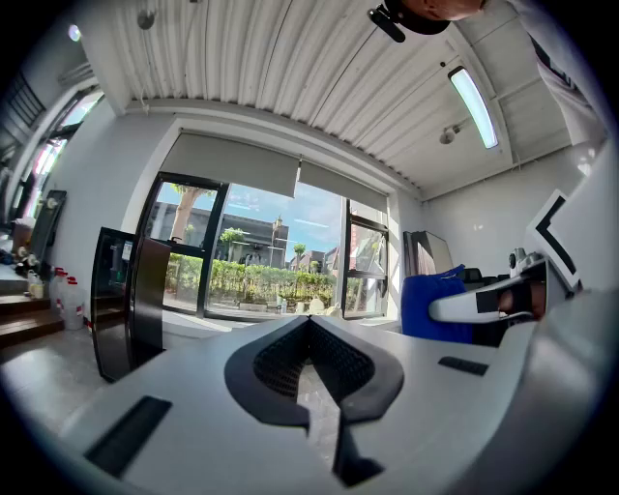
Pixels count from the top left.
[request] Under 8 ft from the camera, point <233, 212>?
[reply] yes
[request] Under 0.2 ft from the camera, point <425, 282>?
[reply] no
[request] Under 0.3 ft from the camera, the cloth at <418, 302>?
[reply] no
